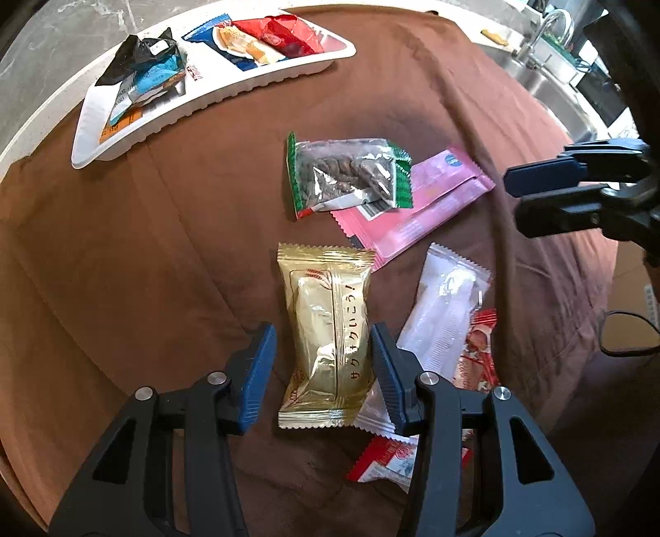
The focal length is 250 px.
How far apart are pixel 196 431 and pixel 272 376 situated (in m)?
0.075

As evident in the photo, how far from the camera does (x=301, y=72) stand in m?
0.194

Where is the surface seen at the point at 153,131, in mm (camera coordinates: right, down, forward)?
(-147, -116, 162)

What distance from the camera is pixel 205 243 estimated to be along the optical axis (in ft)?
0.466

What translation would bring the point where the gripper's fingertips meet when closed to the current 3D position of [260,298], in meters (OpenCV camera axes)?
(-0.034, -0.017, 0.006)

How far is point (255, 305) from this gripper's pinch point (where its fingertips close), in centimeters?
3.9

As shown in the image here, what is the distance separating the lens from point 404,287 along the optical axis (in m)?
0.145

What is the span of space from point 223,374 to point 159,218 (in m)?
0.122

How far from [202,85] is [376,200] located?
6.85 inches

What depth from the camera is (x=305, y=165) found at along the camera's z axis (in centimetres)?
15.1

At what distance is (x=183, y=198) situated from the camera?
149 millimetres

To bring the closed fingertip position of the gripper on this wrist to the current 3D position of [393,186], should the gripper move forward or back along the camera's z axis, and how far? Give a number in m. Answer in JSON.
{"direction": "forward", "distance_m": 0.023}

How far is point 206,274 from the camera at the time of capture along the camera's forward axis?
0.449ft

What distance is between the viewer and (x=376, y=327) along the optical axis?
10.9cm

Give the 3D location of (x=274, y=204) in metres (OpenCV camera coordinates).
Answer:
(-0.030, -0.038, 0.153)

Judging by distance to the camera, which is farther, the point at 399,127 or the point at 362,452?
the point at 399,127

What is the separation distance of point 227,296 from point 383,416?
10.4cm

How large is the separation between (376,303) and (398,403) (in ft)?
0.245

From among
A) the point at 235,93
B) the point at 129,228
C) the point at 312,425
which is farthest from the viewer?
the point at 235,93

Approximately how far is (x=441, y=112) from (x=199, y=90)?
225 mm

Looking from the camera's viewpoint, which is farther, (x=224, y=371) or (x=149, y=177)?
(x=149, y=177)

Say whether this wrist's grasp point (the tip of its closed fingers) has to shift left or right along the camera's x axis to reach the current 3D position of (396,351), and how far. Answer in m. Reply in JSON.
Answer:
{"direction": "right", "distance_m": 0.029}

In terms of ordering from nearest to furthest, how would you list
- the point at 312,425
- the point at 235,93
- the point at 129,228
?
1. the point at 312,425
2. the point at 129,228
3. the point at 235,93

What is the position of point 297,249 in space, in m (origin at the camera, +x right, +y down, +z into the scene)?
(-0.014, -0.009, 0.141)

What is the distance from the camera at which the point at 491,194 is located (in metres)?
0.174

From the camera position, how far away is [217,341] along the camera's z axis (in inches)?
4.98
